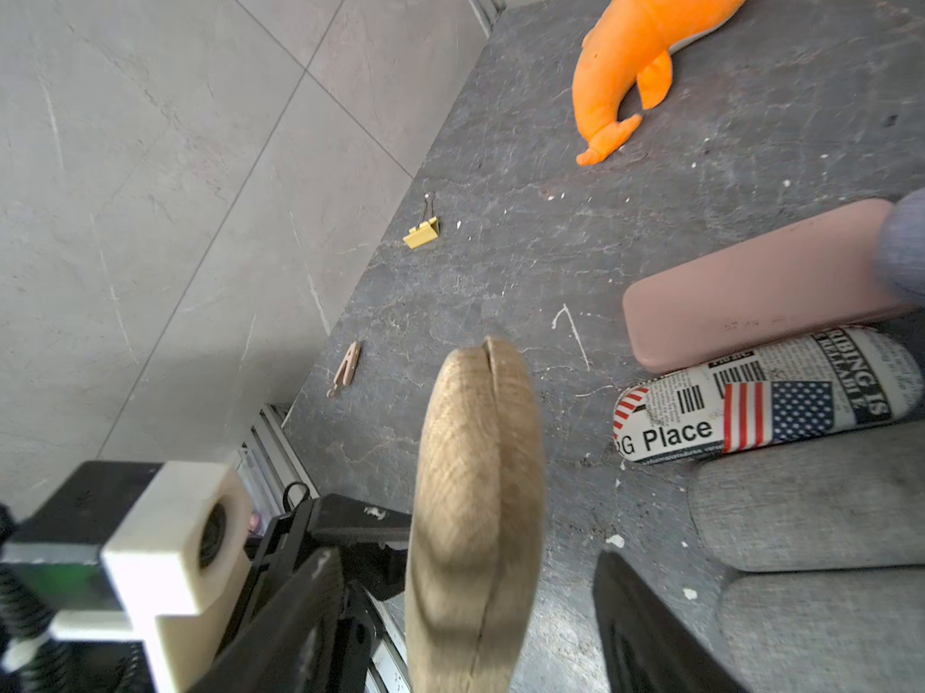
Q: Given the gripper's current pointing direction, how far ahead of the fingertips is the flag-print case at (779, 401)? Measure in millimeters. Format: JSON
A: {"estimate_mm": 130}
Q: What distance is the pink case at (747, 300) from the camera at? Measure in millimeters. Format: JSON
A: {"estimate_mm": 260}
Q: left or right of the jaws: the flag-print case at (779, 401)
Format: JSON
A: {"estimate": "right"}
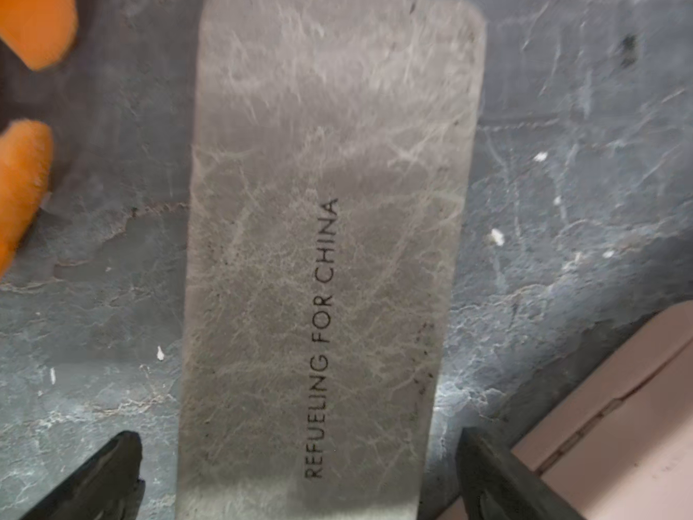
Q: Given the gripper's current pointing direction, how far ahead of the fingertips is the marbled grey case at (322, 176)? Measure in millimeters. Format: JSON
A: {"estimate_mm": 17}
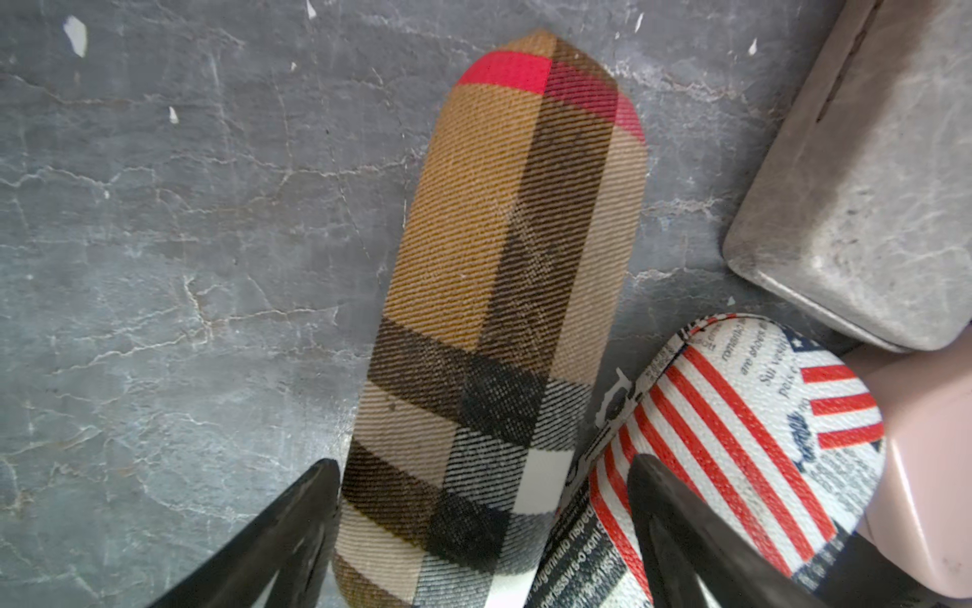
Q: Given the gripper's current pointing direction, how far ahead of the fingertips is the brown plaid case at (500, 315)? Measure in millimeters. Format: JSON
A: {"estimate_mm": 6}
